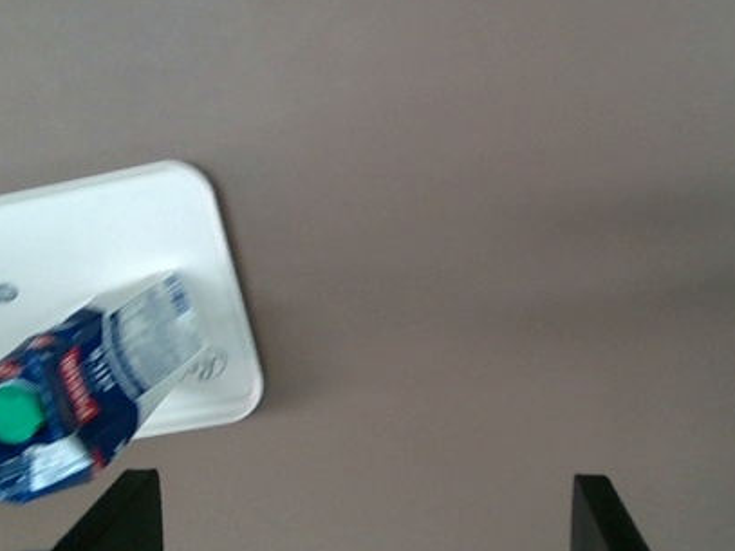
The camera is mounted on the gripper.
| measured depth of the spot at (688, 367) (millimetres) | 548 |
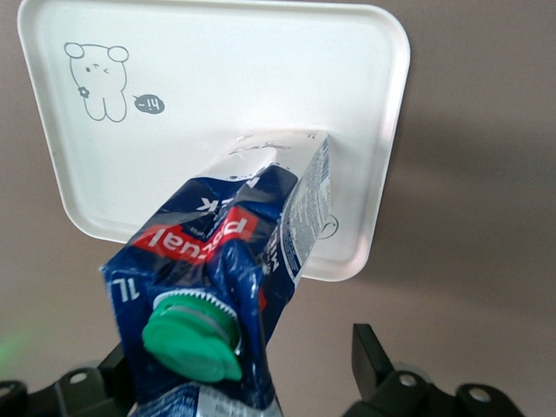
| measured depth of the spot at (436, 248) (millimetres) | 286 |
